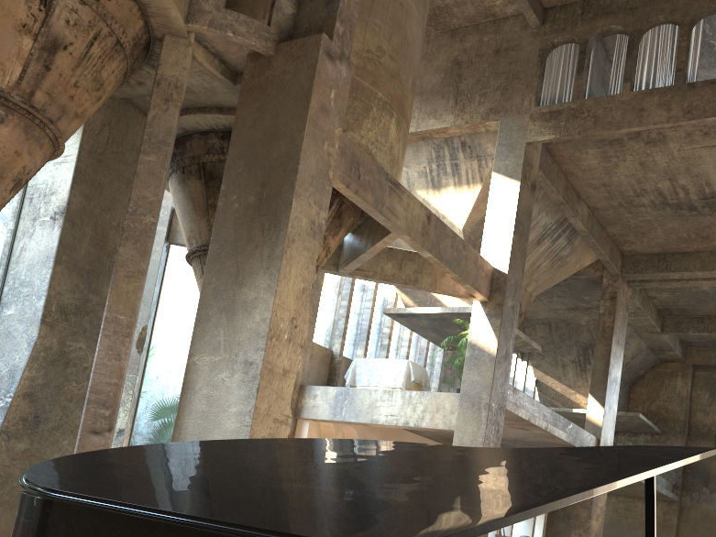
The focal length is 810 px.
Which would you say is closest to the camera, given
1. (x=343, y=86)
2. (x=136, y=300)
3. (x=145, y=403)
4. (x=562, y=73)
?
(x=136, y=300)

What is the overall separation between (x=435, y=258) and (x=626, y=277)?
10163 mm

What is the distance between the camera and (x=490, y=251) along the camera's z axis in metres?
15.2

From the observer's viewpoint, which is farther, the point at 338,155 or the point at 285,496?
the point at 338,155

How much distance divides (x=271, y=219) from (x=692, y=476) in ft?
77.6

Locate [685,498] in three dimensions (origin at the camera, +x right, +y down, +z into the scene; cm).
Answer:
(1139, 790, 2713)

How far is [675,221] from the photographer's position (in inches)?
753

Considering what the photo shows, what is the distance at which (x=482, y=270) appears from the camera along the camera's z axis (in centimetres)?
1462

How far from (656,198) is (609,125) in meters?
4.09

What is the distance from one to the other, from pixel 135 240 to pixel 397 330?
5322 centimetres

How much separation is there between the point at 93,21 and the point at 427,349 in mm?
14330

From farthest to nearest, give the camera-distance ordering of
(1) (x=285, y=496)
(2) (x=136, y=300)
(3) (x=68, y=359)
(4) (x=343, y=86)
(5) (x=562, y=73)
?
(5) (x=562, y=73), (3) (x=68, y=359), (4) (x=343, y=86), (2) (x=136, y=300), (1) (x=285, y=496)

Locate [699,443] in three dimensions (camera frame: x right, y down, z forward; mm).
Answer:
(11923, 6044, 27588)

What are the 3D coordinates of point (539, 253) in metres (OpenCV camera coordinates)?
(4.39, -0.34, 19.86)

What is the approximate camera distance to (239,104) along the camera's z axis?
31.7 ft

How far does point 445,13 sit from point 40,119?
1045cm

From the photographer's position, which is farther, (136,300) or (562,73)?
(562,73)

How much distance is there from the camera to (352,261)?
14.0 meters

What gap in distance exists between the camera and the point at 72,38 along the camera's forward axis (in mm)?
8634

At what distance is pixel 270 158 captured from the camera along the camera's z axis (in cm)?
910

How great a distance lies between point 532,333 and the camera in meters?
27.1

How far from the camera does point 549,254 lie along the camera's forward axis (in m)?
20.1

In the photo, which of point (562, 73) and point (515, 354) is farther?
point (515, 354)
